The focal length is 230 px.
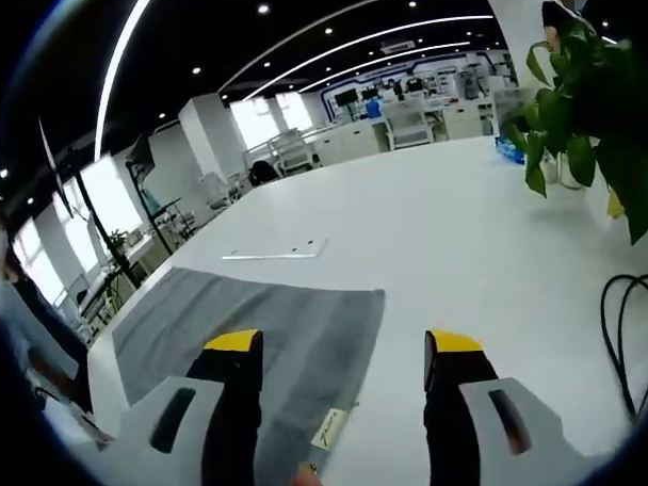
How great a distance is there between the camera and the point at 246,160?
2.878 meters

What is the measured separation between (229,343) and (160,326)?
1.436 feet

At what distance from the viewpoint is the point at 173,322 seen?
36.1 centimetres

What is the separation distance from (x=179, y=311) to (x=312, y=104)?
22.241 ft

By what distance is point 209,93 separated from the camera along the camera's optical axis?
11.951 feet

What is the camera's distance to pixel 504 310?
160 millimetres

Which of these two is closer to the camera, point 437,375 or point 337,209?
point 437,375

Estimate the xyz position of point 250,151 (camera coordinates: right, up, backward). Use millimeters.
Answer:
(-1054, 1278, -2906)

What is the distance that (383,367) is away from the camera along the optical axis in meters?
0.177

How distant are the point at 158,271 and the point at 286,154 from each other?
249.0cm

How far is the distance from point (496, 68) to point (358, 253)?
6766 mm

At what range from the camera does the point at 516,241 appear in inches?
8.41

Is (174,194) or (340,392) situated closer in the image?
(340,392)

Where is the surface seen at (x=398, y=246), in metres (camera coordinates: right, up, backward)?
(0.106, -0.006, -0.312)

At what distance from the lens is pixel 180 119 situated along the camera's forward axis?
3685 millimetres

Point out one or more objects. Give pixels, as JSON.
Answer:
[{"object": "plant", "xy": [593, 101]}]

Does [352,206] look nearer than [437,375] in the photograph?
No

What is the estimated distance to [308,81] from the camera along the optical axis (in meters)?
5.414
